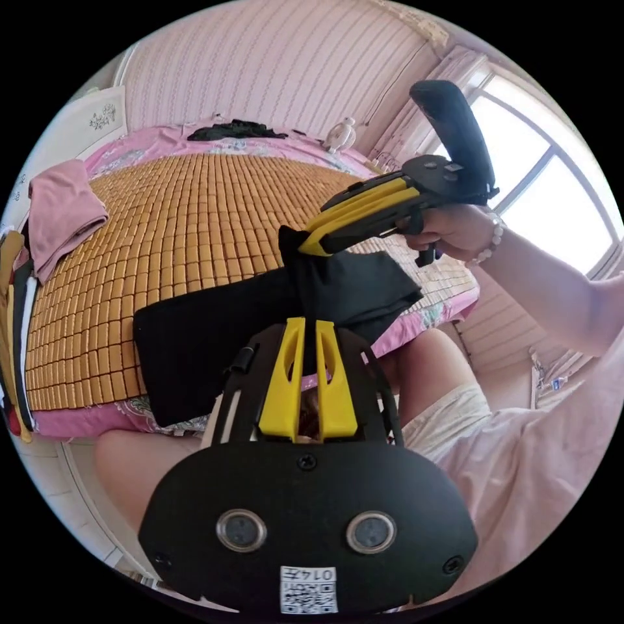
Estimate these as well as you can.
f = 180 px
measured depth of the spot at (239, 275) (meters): 0.316
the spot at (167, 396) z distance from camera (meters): 0.180
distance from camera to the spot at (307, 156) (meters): 0.782
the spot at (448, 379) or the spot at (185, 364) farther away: spot at (448, 379)
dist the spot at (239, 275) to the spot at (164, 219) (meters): 0.257
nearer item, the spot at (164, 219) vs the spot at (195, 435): spot at (195, 435)
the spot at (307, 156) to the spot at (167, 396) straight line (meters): 1.176
